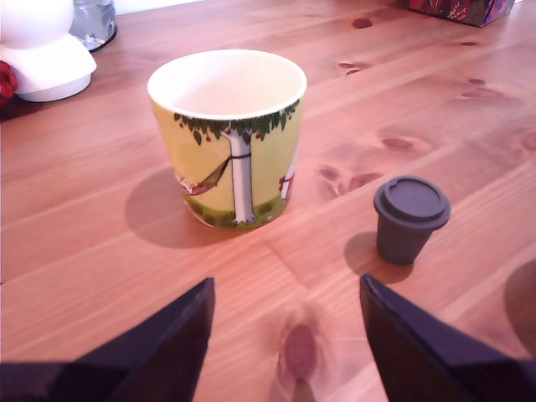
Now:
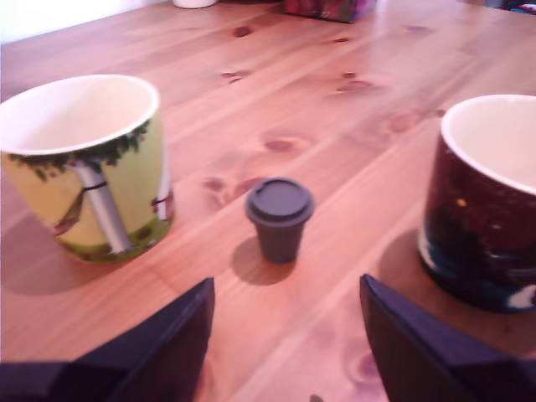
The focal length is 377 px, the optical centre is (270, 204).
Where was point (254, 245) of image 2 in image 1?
[369, 241]
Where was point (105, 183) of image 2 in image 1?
[249, 155]
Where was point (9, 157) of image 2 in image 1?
[174, 115]
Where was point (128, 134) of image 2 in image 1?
[281, 111]
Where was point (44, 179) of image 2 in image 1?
[199, 142]
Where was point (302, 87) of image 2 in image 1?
[425, 87]
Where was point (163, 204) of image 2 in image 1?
[287, 184]
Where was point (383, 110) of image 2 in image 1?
[516, 123]
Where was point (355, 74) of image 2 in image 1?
[484, 82]
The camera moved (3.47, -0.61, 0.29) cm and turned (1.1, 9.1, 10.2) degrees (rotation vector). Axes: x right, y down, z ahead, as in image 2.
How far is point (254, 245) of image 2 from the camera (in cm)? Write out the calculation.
In image 1: (369, 241)
Lens distortion: small
With the camera's turn undone = (369, 241) rotated by (-1.1, -9.1, -10.2) degrees = (313, 235)
Parallax in x = 313 - 254 = 59 px
Pixels from centre = 313 - 270 = 43 px
Depth = (focal length * move right - pixels from centre * move ahead) / parallax = (377 * 3.47 - 43 * 0.29) / 59 = (1308.19 - 12.47) / 59 = 1295.72 / 59 = 22.0 cm
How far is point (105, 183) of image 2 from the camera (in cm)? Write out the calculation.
In image 1: (249, 155)
Lens distortion: small
With the camera's turn undone = (249, 155) rotated by (-1.1, -9.1, -10.2) degrees = (180, 171)
Parallax in x = 180 - 105 = 75 px
Pixels from centre = 180 - 270 = -90 px
Depth = (focal length * move right - pixels from centre * move ahead) / parallax = (377 * 3.47 - (-90) * 0.29) / 75 = (1308.19 - (-26.1)) / 75 = 1334.29 / 75 = 17.8 cm
